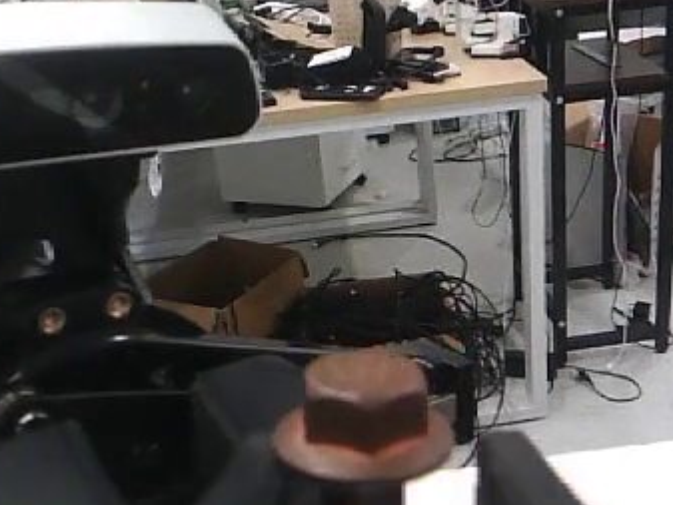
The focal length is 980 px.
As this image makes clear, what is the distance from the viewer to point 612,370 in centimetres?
221.7

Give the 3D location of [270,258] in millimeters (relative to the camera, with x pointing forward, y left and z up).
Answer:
(2390, 161, -14)

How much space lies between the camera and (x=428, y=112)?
1770 mm

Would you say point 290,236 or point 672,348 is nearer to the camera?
point 672,348

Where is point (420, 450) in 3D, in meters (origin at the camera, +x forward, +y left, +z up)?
(0.100, -0.009, -0.020)

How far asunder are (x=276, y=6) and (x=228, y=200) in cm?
99.7

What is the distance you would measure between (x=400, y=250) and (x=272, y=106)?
4.015 ft

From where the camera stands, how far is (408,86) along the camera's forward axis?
70.91 inches

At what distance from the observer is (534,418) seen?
2.075 meters

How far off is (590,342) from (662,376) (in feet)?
0.595

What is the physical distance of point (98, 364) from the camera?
0.177 m

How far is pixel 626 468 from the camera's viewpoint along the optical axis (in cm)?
74.6

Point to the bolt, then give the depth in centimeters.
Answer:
[362,422], 10.0 centimeters

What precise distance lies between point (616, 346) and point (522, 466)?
230.8 centimetres

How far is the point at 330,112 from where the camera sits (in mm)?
1751

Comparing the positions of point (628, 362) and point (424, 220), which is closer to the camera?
point (628, 362)

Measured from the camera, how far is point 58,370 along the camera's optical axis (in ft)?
0.569
